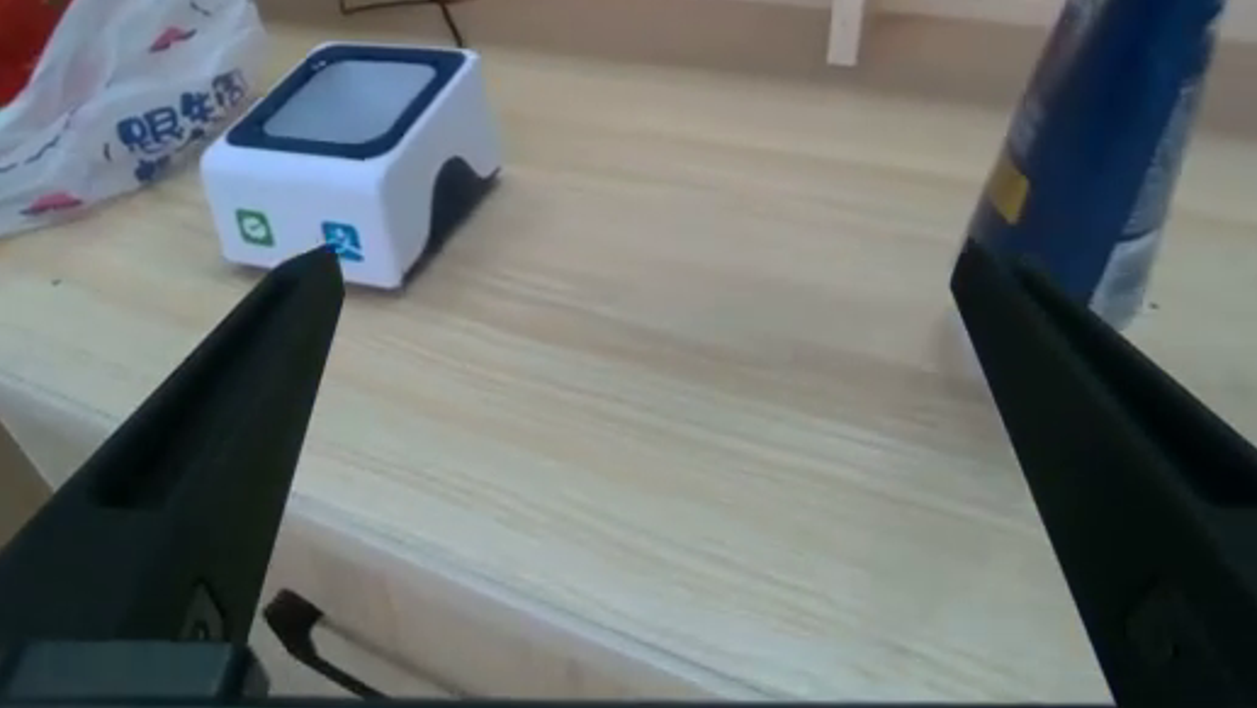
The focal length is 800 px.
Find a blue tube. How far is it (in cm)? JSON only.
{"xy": [1075, 195], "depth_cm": 22.1}
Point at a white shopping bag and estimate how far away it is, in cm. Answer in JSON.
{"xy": [130, 98], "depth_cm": 42.0}
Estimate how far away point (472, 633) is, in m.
0.254
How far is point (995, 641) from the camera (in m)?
0.207
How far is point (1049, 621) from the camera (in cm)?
21.0
